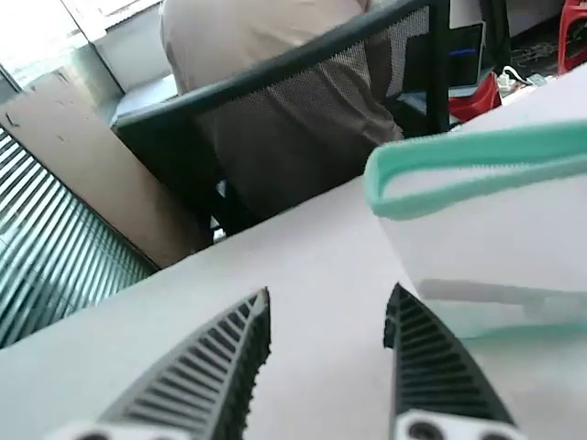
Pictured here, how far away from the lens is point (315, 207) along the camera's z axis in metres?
0.572

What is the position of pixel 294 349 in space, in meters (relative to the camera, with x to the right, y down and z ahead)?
(0.001, 0.123, 0.402)

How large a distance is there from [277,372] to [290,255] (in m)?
0.162

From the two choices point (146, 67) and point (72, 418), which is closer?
point (72, 418)

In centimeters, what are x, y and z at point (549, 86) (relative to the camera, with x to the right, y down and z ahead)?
(32.8, -17.4, 53.2)

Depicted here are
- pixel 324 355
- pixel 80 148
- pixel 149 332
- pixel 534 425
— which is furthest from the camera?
pixel 80 148

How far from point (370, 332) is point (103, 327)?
0.406 metres

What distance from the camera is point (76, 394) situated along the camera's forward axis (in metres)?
0.506

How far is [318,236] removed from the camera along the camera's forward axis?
1.699ft

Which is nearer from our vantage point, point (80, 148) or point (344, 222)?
point (344, 222)

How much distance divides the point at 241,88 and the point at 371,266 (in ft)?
0.950

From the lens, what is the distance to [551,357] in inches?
11.48

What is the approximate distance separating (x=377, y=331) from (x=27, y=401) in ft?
1.567

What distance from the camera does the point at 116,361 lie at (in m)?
0.519

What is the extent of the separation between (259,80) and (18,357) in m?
0.559

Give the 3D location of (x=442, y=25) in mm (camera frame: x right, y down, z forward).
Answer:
(201, -267, 564)

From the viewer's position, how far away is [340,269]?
1.497 ft

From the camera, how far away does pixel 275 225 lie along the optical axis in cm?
58.3

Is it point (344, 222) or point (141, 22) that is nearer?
point (344, 222)

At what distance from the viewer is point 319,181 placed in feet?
2.217

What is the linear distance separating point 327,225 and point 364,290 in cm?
12.9

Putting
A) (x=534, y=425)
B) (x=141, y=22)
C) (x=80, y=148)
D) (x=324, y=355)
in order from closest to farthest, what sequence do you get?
(x=534, y=425)
(x=324, y=355)
(x=80, y=148)
(x=141, y=22)

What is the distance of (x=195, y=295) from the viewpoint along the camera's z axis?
54.5 centimetres
